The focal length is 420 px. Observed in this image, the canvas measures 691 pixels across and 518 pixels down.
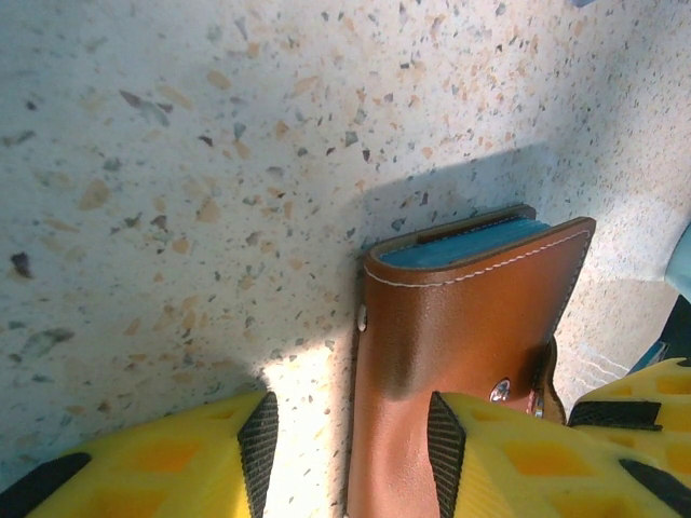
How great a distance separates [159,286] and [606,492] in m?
0.070

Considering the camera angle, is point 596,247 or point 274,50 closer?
point 274,50

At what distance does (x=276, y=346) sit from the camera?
0.291ft

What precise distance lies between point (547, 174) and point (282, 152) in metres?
0.107

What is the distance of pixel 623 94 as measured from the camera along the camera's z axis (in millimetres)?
160

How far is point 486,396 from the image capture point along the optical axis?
121mm

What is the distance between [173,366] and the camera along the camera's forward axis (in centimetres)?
7.4

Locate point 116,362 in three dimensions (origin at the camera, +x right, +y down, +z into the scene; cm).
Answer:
(-3.7, 1.7, 6.6)

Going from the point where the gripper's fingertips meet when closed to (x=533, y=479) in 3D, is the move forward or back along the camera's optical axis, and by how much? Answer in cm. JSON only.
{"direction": "back", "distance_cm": 3.6}

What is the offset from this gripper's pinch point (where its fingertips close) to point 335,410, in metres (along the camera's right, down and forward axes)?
(-0.004, 0.006, 0.018)

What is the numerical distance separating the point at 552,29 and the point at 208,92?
100mm

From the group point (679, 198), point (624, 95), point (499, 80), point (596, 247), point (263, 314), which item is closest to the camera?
point (263, 314)

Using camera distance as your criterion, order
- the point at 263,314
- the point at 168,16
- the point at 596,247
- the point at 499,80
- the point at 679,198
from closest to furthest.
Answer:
the point at 168,16 → the point at 263,314 → the point at 499,80 → the point at 596,247 → the point at 679,198

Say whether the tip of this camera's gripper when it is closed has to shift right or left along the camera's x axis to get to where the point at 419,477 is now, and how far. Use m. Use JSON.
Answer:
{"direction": "right", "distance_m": 0.020}

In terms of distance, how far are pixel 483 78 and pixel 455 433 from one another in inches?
3.17

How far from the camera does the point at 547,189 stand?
14.7 centimetres

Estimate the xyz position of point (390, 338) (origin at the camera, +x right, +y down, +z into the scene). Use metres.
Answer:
(0.010, 0.017, 0.089)

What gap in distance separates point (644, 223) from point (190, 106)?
0.280 metres

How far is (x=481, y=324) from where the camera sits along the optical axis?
0.102 meters

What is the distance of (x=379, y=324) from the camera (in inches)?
3.50

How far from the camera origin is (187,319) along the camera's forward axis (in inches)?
2.84

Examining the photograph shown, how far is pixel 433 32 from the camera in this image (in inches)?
3.36

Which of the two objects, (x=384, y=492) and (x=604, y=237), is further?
(x=604, y=237)

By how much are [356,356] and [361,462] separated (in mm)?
27

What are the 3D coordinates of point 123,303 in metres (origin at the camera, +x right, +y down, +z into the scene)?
(-0.034, 0.007, 0.064)

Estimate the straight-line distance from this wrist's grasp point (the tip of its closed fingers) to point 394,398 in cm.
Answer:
1.1

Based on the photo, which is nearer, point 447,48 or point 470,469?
point 470,469
